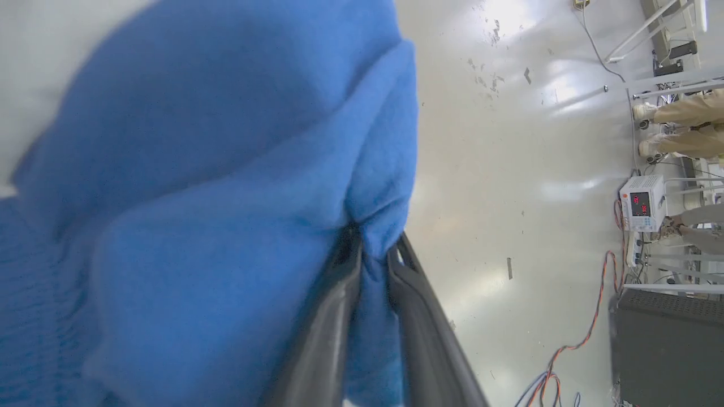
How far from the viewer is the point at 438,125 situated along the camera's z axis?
229 millimetres

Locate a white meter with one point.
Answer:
(642, 204)

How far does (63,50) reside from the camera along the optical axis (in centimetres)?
9.7

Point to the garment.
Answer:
[198,198]

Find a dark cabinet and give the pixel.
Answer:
[667, 340]
